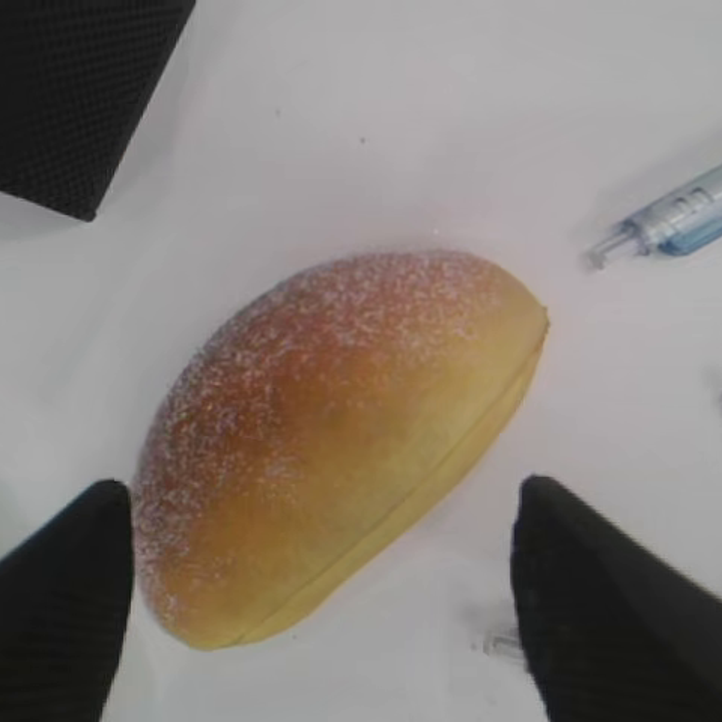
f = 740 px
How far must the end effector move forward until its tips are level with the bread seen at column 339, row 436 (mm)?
26 mm
